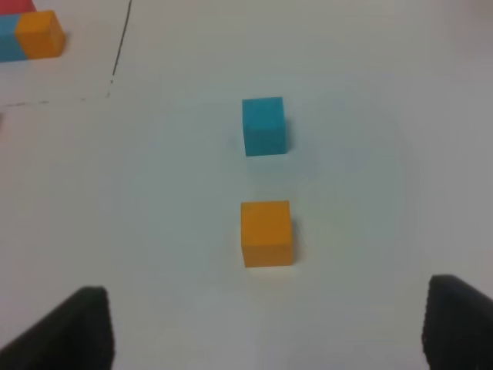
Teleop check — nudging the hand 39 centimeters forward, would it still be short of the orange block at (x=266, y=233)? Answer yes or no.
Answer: No.
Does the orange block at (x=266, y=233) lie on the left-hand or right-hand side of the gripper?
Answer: The orange block at (x=266, y=233) is positioned to the gripper's right.
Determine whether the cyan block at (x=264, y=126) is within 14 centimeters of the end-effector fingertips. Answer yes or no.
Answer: No.
